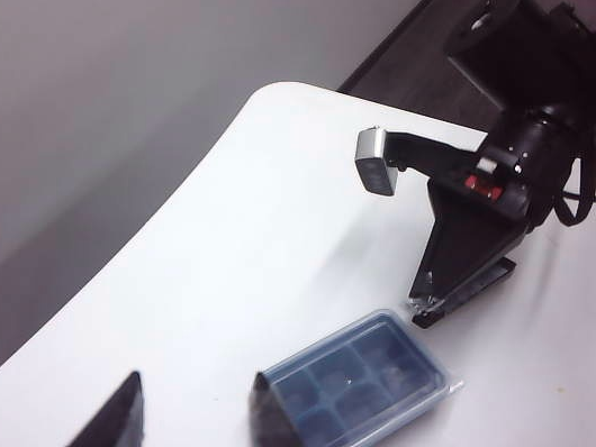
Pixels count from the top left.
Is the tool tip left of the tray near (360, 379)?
yes
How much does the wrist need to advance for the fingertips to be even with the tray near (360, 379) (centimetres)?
17.1 cm
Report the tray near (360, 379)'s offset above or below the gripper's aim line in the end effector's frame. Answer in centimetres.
20.4 cm down
